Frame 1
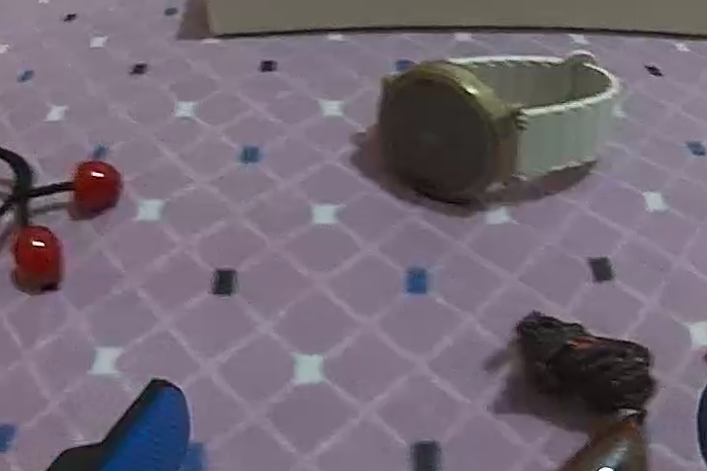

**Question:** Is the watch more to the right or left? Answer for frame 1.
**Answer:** Right.

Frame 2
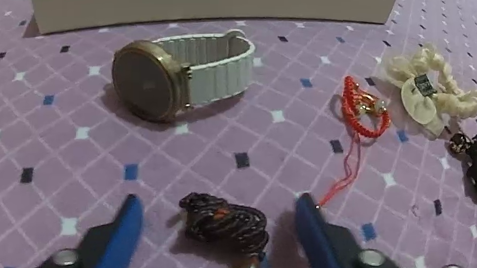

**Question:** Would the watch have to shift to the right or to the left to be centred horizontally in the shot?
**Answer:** Right.

